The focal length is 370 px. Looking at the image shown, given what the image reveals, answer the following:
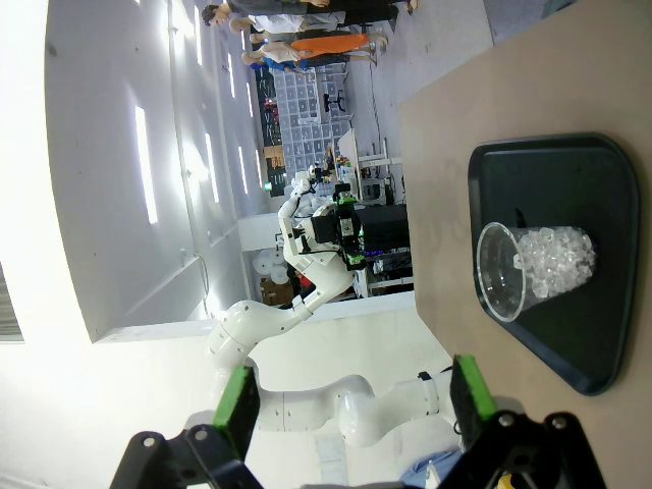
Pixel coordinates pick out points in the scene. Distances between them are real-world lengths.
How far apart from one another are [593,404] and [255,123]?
6781 millimetres

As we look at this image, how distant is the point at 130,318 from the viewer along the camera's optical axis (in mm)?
2625

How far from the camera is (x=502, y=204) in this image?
47.2cm

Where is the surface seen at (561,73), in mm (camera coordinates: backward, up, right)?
(-284, 185, 241)

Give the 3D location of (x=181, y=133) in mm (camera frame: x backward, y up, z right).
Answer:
(-3928, 1428, -1712)

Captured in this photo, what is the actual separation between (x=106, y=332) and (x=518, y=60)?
276.8 centimetres

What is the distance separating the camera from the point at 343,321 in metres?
1.977

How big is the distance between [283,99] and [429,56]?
4.032 metres

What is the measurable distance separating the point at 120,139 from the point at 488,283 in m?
3.196

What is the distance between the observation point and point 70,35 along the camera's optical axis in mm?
1843

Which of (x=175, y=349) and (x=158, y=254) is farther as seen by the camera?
(x=158, y=254)

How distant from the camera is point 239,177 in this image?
603.3 centimetres

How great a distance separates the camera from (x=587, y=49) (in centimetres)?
23.5

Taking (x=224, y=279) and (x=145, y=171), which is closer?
(x=145, y=171)

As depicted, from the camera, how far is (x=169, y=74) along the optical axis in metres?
3.615

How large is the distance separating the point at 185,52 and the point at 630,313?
5111mm

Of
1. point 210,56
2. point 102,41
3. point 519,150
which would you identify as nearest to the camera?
point 519,150

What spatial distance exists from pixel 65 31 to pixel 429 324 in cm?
293.6

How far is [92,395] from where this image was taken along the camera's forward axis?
6.346 feet

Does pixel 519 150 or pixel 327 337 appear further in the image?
pixel 327 337

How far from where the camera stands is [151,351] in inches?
76.45

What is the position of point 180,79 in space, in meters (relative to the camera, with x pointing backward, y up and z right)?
(-3.893, 2.153, -1.794)

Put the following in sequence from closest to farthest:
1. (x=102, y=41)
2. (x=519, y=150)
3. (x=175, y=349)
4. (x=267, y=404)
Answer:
(x=519, y=150) < (x=267, y=404) < (x=175, y=349) < (x=102, y=41)
